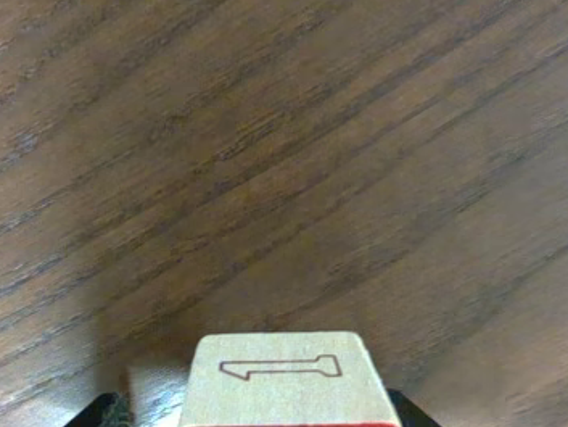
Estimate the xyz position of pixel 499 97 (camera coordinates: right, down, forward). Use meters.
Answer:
(0.035, -0.019, 0.090)

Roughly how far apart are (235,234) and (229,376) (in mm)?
25

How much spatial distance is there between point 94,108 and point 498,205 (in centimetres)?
7.1

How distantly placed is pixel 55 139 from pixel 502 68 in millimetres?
75

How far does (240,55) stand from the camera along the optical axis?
0.283ft

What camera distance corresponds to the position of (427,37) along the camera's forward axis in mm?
87

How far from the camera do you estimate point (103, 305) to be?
92mm

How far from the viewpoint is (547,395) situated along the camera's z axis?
100 millimetres

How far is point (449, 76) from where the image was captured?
3.49 inches

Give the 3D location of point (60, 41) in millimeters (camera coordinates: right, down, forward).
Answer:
(-37, -28, 84)

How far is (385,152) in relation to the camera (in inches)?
3.55

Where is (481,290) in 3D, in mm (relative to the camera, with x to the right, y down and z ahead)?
(35, 14, 95)

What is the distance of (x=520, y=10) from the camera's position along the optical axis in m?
0.088

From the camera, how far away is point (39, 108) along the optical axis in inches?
3.36

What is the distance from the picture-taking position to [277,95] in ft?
0.287

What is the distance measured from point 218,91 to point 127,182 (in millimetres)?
22

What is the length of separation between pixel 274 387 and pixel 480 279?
44 millimetres
